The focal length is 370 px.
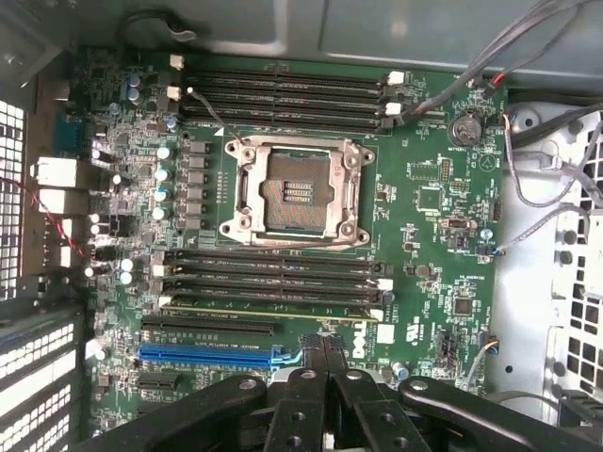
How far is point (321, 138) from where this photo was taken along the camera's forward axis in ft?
0.852

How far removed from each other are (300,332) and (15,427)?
17.1cm

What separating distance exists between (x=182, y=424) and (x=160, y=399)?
0.697 ft

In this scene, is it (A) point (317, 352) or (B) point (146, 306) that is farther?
(B) point (146, 306)

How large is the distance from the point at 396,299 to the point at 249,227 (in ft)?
0.381

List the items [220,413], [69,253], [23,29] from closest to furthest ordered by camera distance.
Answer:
[220,413]
[23,29]
[69,253]

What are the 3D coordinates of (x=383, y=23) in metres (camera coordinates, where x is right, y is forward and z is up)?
(0.048, 0.211, 0.119)

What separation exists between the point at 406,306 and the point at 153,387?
0.611ft

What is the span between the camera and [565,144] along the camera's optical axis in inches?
11.24

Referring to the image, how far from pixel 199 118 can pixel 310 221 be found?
10.5cm

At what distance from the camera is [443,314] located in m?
0.265

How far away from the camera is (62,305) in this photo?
0.815 feet

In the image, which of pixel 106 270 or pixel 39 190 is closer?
pixel 39 190

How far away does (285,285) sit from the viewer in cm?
25.9

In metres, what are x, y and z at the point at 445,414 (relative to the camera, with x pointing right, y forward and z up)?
(0.035, 0.090, -0.045)

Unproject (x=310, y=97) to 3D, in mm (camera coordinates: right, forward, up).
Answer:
(7, 257, 92)

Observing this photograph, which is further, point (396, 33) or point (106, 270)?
point (106, 270)

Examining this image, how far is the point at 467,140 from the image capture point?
25.7 centimetres

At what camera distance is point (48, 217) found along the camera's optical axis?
0.242m

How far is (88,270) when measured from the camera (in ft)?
0.815

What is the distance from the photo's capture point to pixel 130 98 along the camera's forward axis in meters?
0.251

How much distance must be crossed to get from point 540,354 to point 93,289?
339 mm

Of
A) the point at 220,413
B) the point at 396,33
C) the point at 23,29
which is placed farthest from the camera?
the point at 396,33
